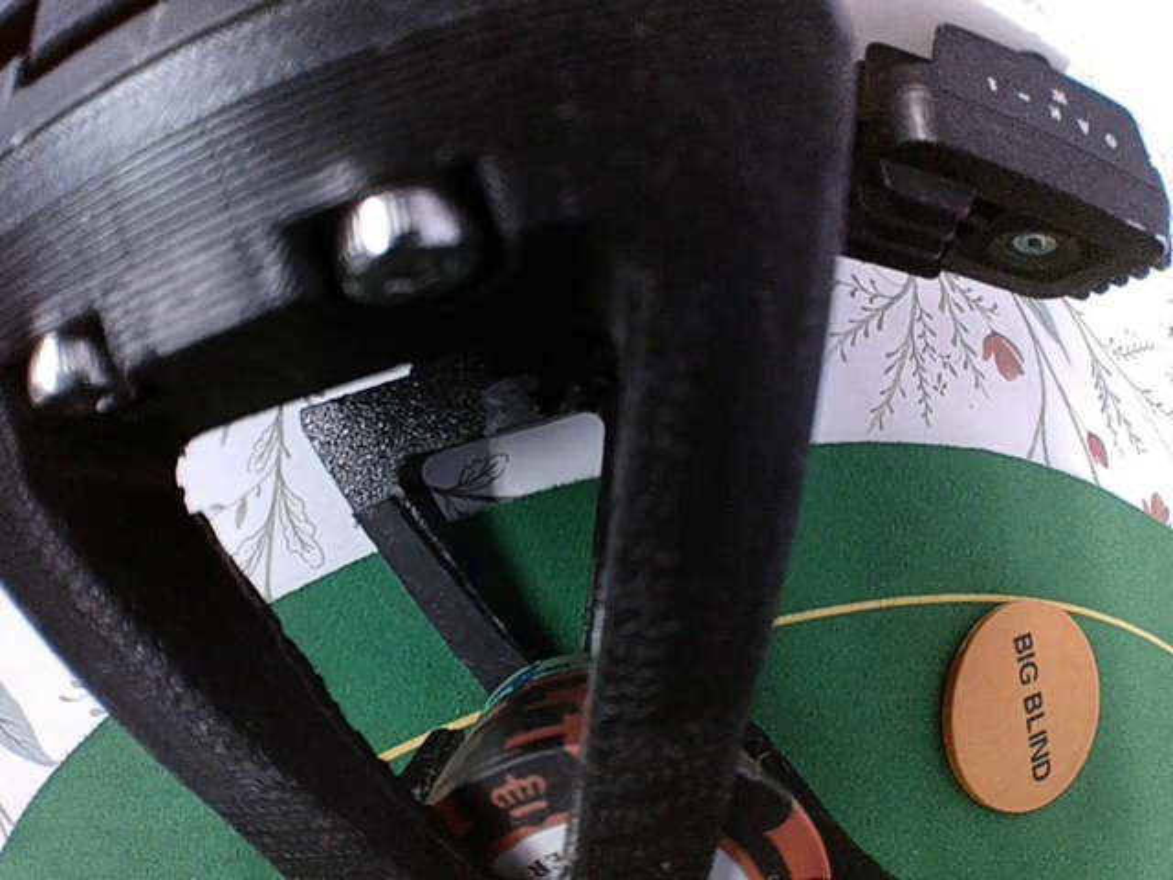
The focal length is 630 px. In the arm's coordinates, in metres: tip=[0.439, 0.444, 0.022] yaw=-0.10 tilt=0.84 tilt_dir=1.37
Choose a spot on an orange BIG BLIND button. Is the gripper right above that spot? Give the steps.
Orange BIG BLIND button: at (1023, 679)
Where the gripper would land: (597, 755)
Offset right in the picture ≈ 0.095 m
Offset up in the picture ≈ 0.003 m
Picture right, in the arm's axes = (cos(yaw), sin(yaw)) = (cos(-0.10), sin(-0.10)) = (0.995, -0.100)
Picture up, in the arm's axes = (-sin(yaw), cos(yaw)) = (0.100, 0.995)
Move = offset right × picture right + offset up × picture up = 0.095 × (0.995, -0.100) + 0.003 × (0.100, 0.995) = (0.095, -0.007) m
New position = tip + move = (0.439, 0.444) + (0.095, -0.007) = (0.534, 0.437) m
Length of the move = √(0.095² + (-0.007)²) = 0.095 m
Lined up (within 0.02 m)? 0.095 ≥ 0.02, so no
